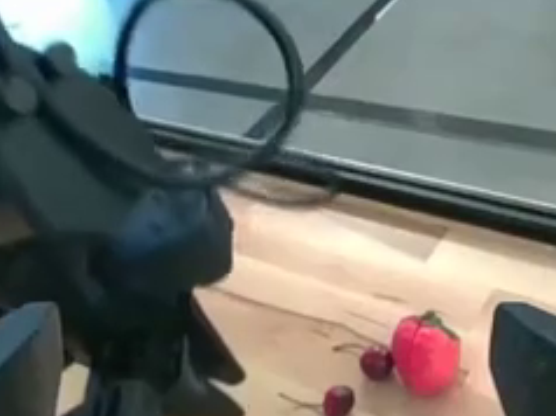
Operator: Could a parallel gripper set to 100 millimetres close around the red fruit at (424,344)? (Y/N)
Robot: Y.
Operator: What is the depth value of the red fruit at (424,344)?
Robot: 18.8 inches.
